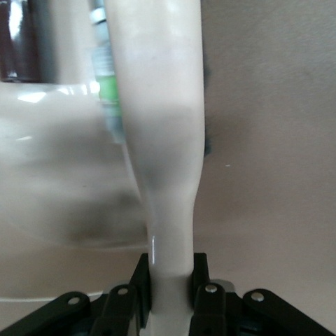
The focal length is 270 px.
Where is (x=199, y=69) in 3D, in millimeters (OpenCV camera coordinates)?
(15, -46, 125)

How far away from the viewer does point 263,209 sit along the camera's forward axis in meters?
0.178

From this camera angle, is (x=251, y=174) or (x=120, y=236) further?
(x=120, y=236)

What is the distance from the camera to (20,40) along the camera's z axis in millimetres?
159

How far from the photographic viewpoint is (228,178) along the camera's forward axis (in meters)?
0.177

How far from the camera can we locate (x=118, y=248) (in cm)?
20.2

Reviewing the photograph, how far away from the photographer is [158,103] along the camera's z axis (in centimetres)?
11.7

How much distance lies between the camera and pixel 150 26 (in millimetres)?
110

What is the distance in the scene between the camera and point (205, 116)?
0.169 meters

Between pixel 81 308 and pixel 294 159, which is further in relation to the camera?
pixel 294 159

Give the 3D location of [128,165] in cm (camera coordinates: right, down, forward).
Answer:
(-2.5, -0.2, 18.1)

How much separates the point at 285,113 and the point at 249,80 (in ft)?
0.099

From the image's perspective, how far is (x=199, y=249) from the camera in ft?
0.646

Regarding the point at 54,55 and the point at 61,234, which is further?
the point at 61,234

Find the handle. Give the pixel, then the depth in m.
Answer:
(172, 260), 0.127 m

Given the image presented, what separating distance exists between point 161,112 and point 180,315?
0.096 meters

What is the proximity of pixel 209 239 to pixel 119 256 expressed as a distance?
0.223 feet

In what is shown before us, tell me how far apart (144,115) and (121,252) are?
0.122 m
